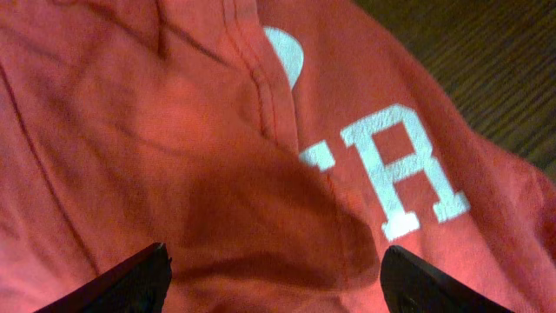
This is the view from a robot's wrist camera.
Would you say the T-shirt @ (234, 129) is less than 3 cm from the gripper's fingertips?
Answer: No
